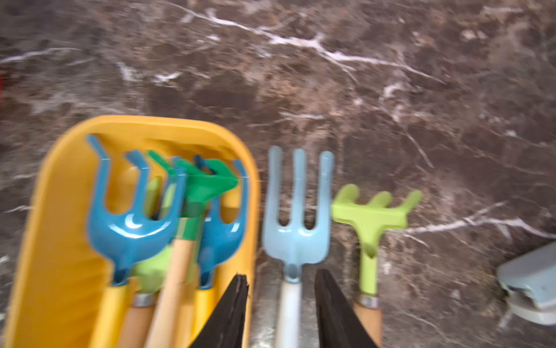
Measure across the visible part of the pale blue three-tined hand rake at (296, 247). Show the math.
Physical size ≈ 6.3 cm
Endpoints: (262, 245), (328, 250)
Apparent size = √((328 − 262)² + (250 − 245)²) = 66 px
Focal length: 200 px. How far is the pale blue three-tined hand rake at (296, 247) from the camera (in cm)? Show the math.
Depth = focal length × physical size ÷ apparent size = 200 × 6.3 ÷ 66 = 19.1 cm
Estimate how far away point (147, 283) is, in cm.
17.1
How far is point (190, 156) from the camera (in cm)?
19.1
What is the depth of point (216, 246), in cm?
18.1
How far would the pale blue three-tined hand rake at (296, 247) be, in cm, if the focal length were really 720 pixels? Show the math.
Depth = focal length × physical size ÷ apparent size = 720 × 6.3 ÷ 66 = 68.7 cm
